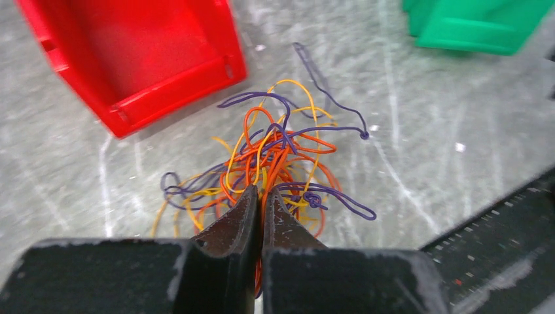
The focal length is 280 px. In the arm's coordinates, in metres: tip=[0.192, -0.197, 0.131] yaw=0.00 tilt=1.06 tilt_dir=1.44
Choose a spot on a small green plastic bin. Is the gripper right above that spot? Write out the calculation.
Small green plastic bin: pixel (488, 26)
Where the gripper would land: (241, 196)
Gap right in the image: about 0.236 m
Gap up in the image: about 0.172 m
Image right, in the arm's axes = (cos(yaw), sin(yaw)) = (cos(0.00), sin(0.00)) = (1.000, 0.000)
Image up, in the arm's axes = (-sin(yaw), cos(yaw)) = (0.000, 1.000)
Move = gap right * image right + gap up * image up = 0.236 * (1.000, 0.000) + 0.172 * (0.000, 1.000) = (0.236, 0.172) m
Target = tip + move = (0.192, -0.197) + (0.236, 0.172) = (0.428, -0.025) m
Distance to move = sqrt(0.236^2 + 0.172^2) = 0.292 m
Lined up (within 0.02 m)? 0.292 >= 0.02, so no
